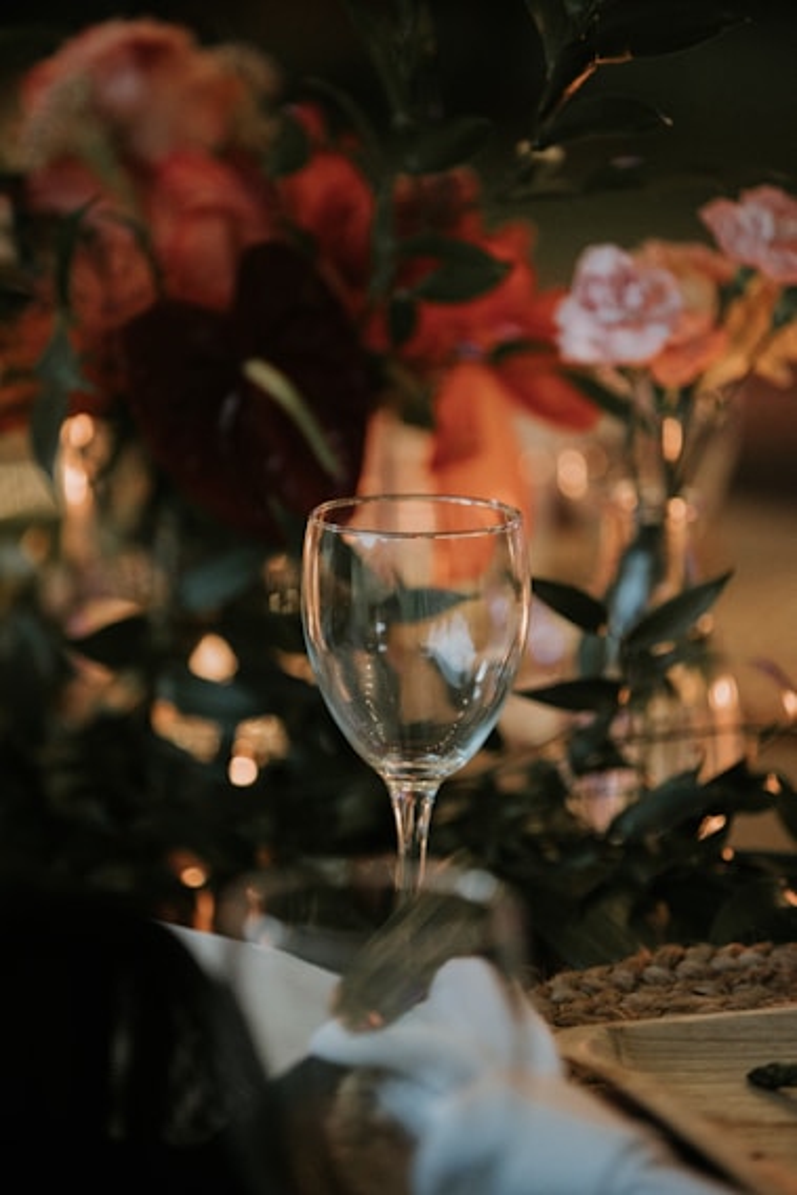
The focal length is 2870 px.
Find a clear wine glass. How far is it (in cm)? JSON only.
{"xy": [413, 638], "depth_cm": 90.3}
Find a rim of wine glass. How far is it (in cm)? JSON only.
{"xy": [409, 497], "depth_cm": 94.8}
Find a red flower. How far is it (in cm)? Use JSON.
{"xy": [236, 409], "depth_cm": 116.9}
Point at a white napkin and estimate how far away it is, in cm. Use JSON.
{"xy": [268, 994], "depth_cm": 79.5}
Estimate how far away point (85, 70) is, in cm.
129.1
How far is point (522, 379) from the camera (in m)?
1.273
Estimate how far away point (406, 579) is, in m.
0.905
